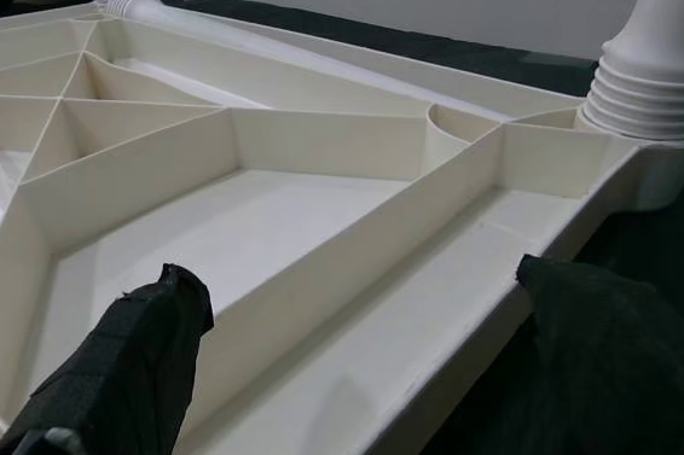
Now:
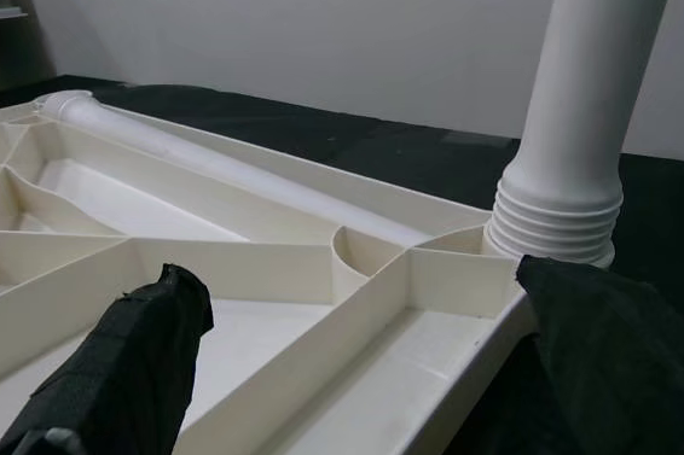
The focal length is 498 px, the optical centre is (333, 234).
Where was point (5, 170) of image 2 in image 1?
[85, 55]
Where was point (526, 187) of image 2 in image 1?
[631, 57]
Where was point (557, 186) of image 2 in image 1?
[665, 54]
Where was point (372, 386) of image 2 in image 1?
[466, 248]
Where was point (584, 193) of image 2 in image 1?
out of view
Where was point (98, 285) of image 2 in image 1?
[192, 152]
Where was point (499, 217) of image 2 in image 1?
[597, 93]
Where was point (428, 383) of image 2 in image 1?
[520, 248]
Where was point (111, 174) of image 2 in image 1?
[181, 70]
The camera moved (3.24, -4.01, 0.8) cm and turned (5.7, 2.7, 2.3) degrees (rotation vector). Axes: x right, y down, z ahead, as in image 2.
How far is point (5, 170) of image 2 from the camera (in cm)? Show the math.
Same point in image 1: (85, 55)
Lens distortion: small
Without the rotation = (85, 55) rotated by (-5.7, -2.7, -2.3) degrees = (57, 116)
Disparity in y = 116 - 170 = -54 px
Pixels from centre = 116 - 234 = -118 px
Depth = (focal length * move down - pixels from centre * move ahead) / disparity = (498 * (-4.01) - (-118) * 0.8) / (-54) = (-1996.98 - (-94.4)) / (-54) = -1902.58 / (-54) = 35.2 cm
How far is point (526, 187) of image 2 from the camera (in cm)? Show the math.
Same point in image 1: (631, 57)
Lens distortion: small
Without the rotation = (631, 57) rotated by (-5.7, -2.7, -2.3) degrees = (586, 104)
Disparity in y = 104 - 187 = -83 px
Pixels from centre = 104 - 234 = -130 px
Depth = (focal length * move down - pixels from centre * move ahead) / disparity = (498 * (-4.01) - (-130) * 0.8) / (-83) = (-1996.98 - (-104)) / (-83) = -1892.98 / (-83) = 22.8 cm
